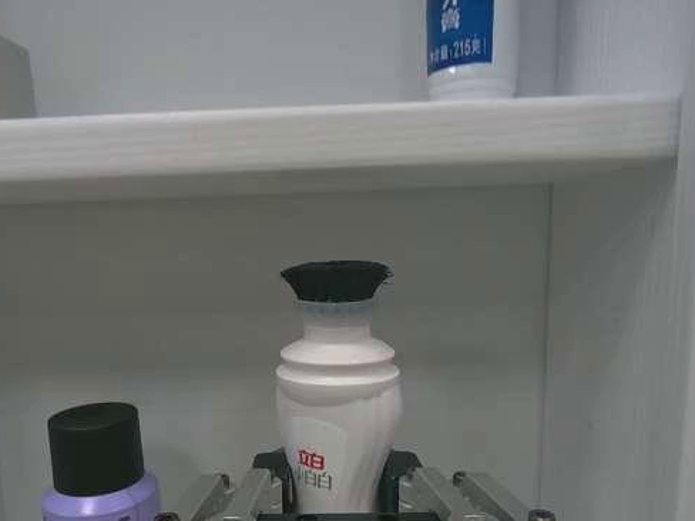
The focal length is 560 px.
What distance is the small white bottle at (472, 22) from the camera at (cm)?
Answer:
It's 20.3 cm away.
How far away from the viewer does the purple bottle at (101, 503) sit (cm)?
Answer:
Looks like 21.3 cm.
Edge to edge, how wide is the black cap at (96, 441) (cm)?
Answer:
3.3 cm, roughly.
